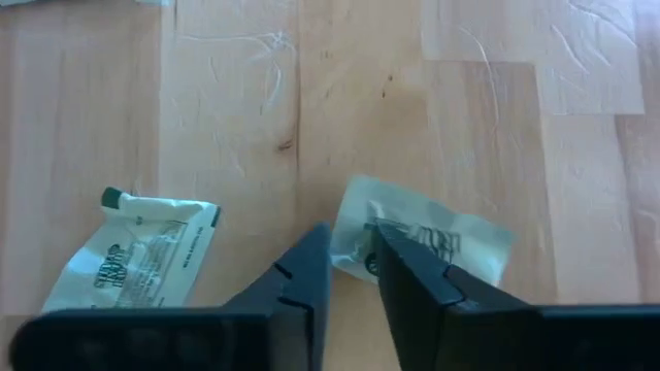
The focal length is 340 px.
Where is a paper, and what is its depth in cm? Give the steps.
Location: (131, 269)
Endpoints: (88, 241), (192, 283)
Span in pixels = √((192 − 88)² + (283 − 241)²) = 112 px
Real span ≈ 3.1 cm
Depth = focal length × real span / span in pixels = 340 × 3.1 / 112 = 9.4 cm
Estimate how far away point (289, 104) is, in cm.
11.0
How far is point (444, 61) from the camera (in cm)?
11.8
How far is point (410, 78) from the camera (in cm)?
11.6
